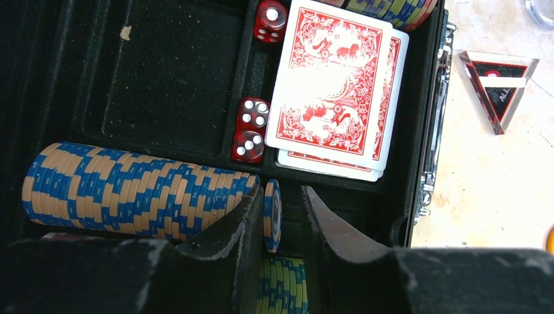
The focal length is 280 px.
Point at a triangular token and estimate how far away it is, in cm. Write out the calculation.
Position in the image: (499, 72)
Opposite edges: (491, 123), (498, 54)
Apparent size = sqrt((498 - 491)^2 + (123 - 54)^2) = 69 px
True size: about 5.6 cm
Distance from the camera = focal length * true size / apparent size = 280 * 5.6 / 69 = 22.7 cm
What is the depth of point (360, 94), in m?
0.165
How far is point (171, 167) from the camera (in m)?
0.135
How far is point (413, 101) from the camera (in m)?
0.167
